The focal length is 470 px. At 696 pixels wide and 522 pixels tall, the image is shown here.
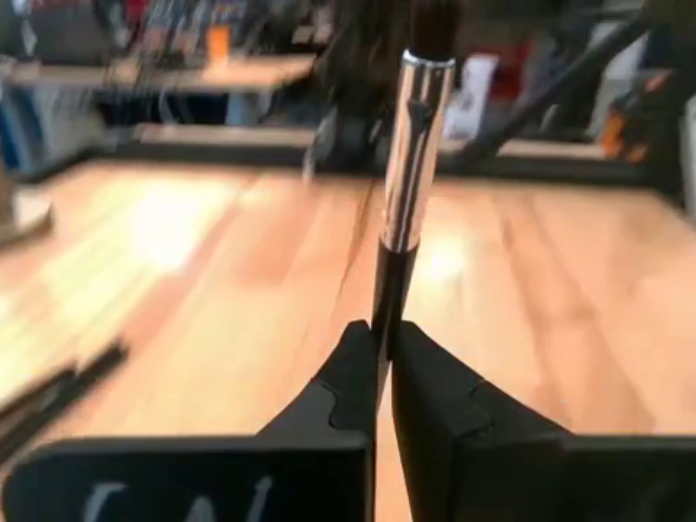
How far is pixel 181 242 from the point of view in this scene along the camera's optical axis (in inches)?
16.77

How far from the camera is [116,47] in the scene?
2.009 meters

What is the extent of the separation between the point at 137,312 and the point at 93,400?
0.280 feet

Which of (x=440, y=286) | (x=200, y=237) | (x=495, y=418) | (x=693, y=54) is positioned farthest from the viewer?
(x=693, y=54)

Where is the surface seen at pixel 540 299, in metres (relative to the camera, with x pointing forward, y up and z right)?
(0.353, -0.029, 0.144)

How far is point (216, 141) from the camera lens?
65.9 cm

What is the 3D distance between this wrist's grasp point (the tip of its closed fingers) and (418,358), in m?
0.026

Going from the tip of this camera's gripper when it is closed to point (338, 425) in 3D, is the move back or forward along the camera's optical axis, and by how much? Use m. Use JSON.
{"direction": "back", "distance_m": 0.049}

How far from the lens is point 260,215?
0.482 m

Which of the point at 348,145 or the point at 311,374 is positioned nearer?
the point at 311,374

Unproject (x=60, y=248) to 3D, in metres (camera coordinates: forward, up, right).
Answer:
(0.413, 0.011, -0.257)

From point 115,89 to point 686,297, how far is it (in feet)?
6.300

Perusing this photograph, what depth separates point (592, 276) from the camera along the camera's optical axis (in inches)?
15.17

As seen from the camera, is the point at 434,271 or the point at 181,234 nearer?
the point at 434,271

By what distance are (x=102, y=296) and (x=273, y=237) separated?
154 millimetres

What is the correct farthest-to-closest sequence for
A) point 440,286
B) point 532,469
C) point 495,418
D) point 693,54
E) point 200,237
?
point 693,54 > point 200,237 > point 440,286 > point 495,418 > point 532,469

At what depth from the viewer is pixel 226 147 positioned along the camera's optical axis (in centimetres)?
63.7

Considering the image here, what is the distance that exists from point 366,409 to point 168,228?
1.410 feet

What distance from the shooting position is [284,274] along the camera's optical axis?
379 mm

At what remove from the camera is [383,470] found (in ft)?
0.730

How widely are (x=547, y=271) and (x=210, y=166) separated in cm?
44.0

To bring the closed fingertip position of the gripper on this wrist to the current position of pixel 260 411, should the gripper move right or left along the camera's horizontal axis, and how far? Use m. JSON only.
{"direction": "left", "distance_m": 0.056}

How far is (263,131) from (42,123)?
7.862 feet

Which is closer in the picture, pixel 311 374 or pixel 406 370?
pixel 406 370

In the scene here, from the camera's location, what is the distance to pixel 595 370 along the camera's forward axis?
11.24 inches

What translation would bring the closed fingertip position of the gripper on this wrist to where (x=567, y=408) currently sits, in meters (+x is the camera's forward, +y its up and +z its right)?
(0.148, -0.061, 0.112)

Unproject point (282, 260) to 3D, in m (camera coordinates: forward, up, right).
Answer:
(0.401, 0.001, -0.057)
